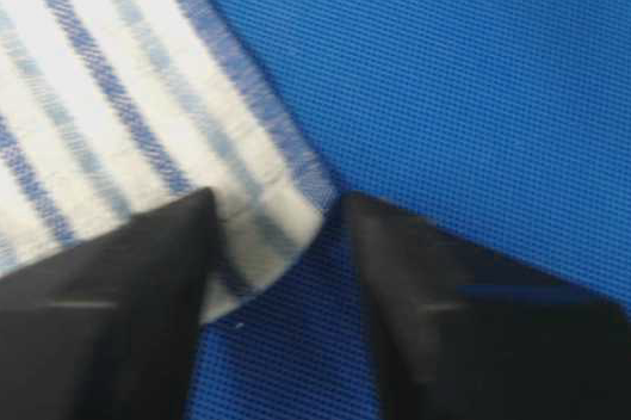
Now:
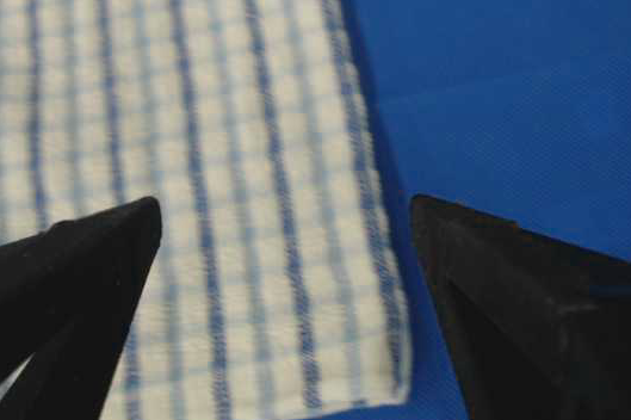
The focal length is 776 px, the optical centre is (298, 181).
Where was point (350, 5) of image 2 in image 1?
out of view
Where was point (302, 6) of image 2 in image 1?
out of view
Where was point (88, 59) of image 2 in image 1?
out of view
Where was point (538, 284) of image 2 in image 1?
on the gripper
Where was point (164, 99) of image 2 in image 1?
out of view
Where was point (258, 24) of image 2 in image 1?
out of view
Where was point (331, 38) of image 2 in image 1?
out of view
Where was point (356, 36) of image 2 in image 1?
out of view
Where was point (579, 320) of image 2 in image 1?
on the gripper
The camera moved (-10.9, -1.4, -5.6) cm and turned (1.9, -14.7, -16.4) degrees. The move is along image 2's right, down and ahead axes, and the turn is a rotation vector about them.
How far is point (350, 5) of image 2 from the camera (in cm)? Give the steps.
Same point in image 1: out of view, so can't triangulate
Estimated depth ≈ 27.1 cm
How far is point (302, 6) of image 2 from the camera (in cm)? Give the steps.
Same point in image 1: out of view, so can't triangulate
Estimated depth ≈ 27.0 cm
